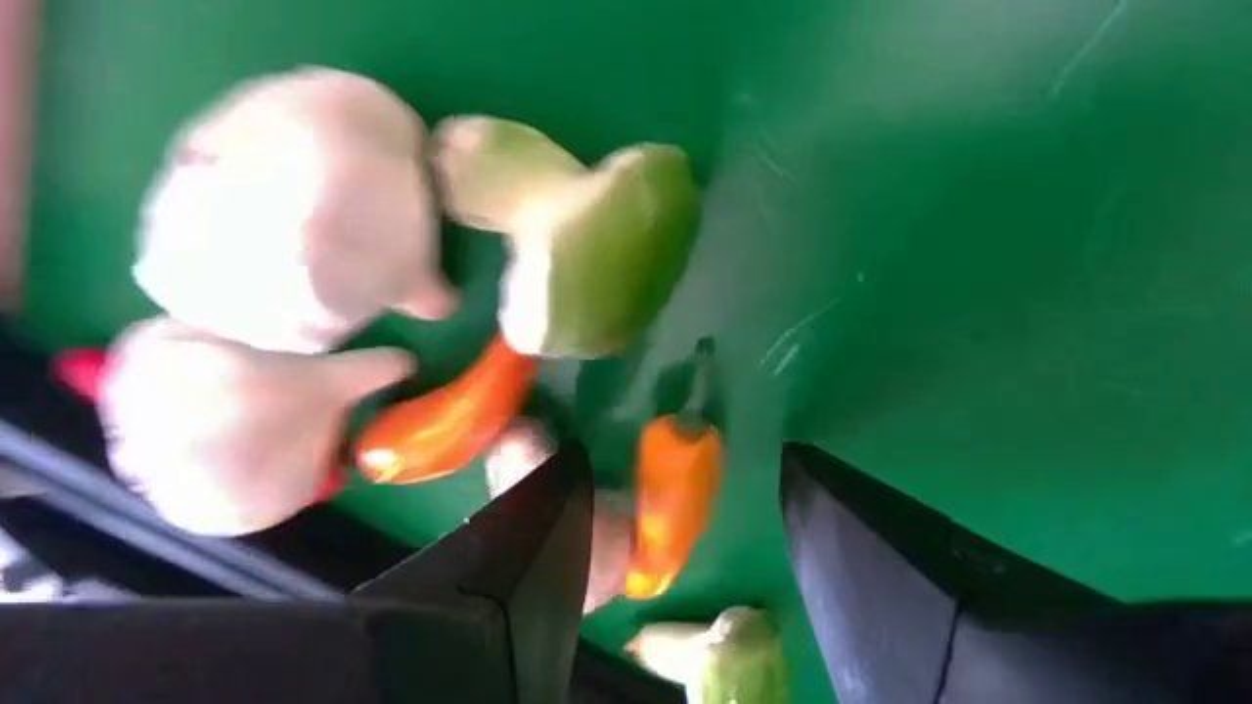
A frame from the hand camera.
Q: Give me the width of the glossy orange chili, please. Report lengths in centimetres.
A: 1.3
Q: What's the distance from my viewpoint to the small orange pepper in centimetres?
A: 10.5
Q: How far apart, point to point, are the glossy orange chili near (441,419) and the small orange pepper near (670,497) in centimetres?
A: 4.0
